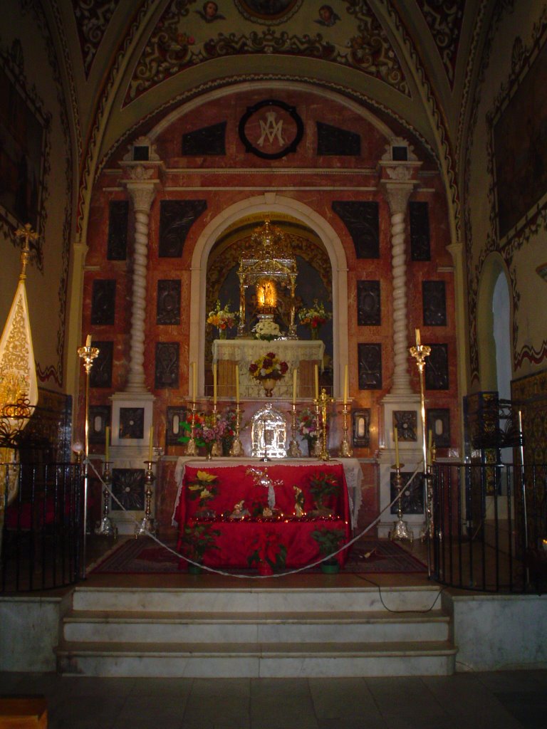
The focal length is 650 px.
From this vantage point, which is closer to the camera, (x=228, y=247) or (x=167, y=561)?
(x=167, y=561)

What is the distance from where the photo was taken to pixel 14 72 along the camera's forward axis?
25.2 feet

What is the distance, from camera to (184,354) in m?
10.1

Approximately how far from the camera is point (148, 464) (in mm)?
8273

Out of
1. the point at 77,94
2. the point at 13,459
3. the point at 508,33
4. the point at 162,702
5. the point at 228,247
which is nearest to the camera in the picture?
the point at 162,702

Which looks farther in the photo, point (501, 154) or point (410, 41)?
point (410, 41)

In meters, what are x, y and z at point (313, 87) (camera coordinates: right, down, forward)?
(0.66, -4.60, 10.80)

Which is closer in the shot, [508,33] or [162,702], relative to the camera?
[162,702]

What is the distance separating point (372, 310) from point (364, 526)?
10.9 ft

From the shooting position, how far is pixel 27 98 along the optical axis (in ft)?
26.5

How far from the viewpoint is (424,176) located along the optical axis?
416 inches

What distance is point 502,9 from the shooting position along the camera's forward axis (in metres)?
8.23

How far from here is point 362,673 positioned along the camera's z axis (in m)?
4.88

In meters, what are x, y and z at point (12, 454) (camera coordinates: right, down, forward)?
(-2.53, 0.87, 6.29)

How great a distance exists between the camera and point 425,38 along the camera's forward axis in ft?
31.5

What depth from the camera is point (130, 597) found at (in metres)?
5.49

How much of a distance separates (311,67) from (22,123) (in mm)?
4961

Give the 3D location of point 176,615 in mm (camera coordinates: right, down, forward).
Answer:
(-801, 2069, 5352)

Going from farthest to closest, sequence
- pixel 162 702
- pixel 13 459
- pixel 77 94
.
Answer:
pixel 77 94 → pixel 13 459 → pixel 162 702

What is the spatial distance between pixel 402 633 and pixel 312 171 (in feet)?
24.8

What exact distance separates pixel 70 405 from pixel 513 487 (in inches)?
260

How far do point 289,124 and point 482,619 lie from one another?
27.4 ft

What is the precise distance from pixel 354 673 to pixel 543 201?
496 cm
